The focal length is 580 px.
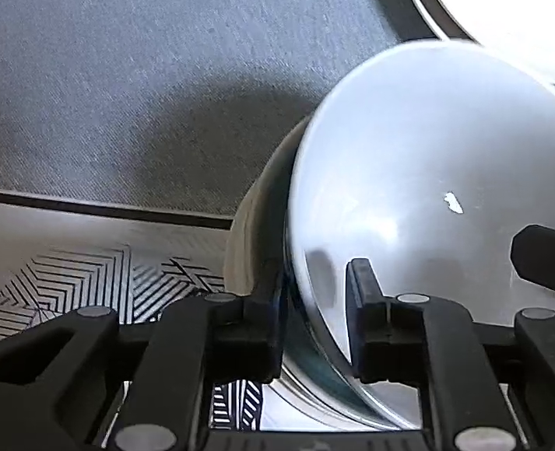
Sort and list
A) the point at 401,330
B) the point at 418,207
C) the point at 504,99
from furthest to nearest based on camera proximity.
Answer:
1. the point at 418,207
2. the point at 504,99
3. the point at 401,330

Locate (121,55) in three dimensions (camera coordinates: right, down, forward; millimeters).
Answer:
(-78, -81, 266)

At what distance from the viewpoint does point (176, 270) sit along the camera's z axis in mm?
244

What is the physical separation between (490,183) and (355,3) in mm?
174

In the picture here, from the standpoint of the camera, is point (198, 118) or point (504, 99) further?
point (198, 118)

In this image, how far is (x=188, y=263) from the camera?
246mm

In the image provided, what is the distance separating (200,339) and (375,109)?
0.284 feet

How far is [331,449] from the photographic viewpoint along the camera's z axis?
64mm

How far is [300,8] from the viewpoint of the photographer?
0.296 metres

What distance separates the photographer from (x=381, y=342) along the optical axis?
102mm

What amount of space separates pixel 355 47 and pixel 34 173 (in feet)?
0.576

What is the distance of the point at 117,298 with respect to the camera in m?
0.235

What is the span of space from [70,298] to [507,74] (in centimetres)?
18.7

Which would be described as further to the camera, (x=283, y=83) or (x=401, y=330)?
(x=283, y=83)

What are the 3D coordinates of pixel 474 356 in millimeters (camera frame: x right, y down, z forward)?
(28, 20, 80)

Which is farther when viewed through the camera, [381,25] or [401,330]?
[381,25]

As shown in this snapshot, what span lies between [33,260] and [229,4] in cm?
16.4

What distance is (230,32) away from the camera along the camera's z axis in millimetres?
283

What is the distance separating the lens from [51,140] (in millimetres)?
248

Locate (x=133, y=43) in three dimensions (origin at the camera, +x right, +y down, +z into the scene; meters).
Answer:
(-0.072, -0.087, 0.269)

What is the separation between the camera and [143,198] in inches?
9.85

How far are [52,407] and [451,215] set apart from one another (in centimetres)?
14.3

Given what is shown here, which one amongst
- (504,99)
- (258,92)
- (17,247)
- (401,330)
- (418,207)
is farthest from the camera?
(258,92)
